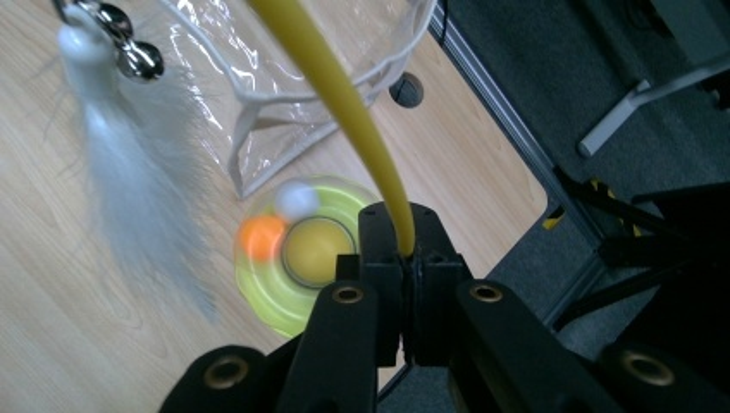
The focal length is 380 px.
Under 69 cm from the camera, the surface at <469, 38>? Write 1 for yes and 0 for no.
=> 0
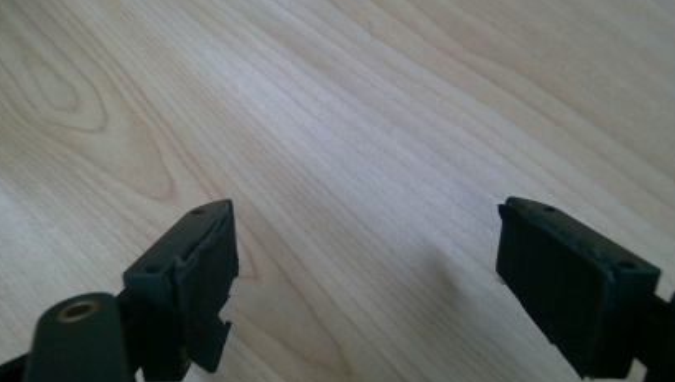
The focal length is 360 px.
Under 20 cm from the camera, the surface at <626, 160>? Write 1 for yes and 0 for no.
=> 1
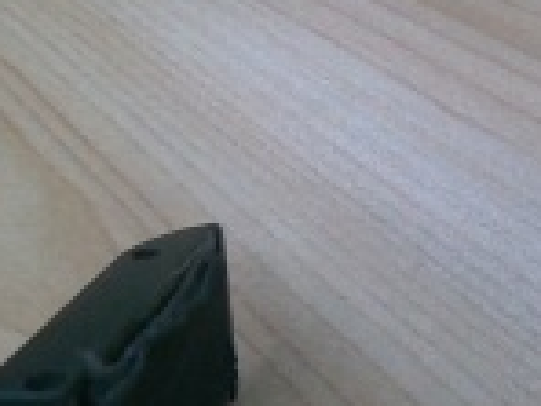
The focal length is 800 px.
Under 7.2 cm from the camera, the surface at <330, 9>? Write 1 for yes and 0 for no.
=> 0
